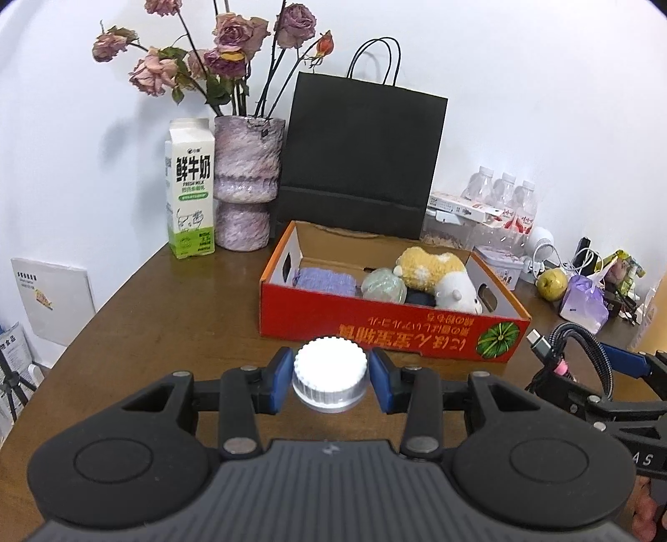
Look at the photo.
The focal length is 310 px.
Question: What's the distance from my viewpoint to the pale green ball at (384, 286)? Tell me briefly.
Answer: The range from the camera to the pale green ball at (384, 286) is 39 centimeters.

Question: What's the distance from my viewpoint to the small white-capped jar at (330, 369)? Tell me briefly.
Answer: The range from the camera to the small white-capped jar at (330, 369) is 13 centimeters.

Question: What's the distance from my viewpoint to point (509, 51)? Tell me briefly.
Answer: The range from the camera to point (509, 51) is 46 centimeters.

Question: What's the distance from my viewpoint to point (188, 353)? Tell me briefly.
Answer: The range from the camera to point (188, 353) is 30 centimeters.

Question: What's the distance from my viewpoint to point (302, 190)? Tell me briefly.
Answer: The range from the camera to point (302, 190) is 50 centimeters.

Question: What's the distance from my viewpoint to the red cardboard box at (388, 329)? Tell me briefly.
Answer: The range from the camera to the red cardboard box at (388, 329) is 33 centimeters.

